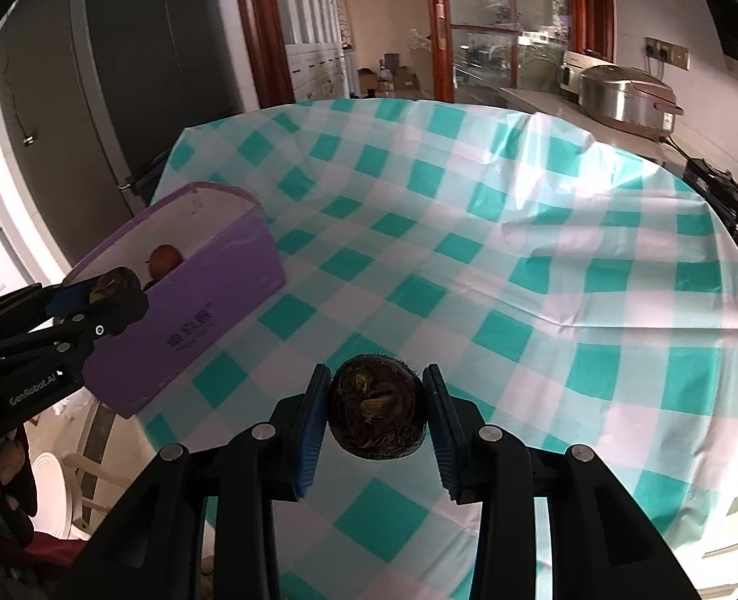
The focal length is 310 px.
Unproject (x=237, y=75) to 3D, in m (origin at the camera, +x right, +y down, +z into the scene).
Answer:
(-0.558, -0.943, 0.977)

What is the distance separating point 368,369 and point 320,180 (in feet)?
1.738

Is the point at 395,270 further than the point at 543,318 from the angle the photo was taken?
Yes

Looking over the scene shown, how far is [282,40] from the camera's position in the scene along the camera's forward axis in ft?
3.259

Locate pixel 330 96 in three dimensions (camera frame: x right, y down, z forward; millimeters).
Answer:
(-320, -1640, 2118)

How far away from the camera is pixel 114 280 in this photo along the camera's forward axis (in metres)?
0.135

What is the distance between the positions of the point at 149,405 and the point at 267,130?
0.512 meters

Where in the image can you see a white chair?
(56,468)

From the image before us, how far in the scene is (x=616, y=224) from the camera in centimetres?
30.0

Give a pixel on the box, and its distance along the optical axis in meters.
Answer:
(207,326), 0.329 meters

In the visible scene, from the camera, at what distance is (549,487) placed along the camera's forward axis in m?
0.062

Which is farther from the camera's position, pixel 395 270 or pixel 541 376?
pixel 395 270

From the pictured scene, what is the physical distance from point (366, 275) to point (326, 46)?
8.581 ft

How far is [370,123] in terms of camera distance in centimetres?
51.7

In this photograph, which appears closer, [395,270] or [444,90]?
[395,270]

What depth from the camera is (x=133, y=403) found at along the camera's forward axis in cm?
27.3

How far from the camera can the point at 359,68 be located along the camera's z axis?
4.180 m

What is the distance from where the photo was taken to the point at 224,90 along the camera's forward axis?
3.157 feet

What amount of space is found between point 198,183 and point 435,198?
15.81 inches
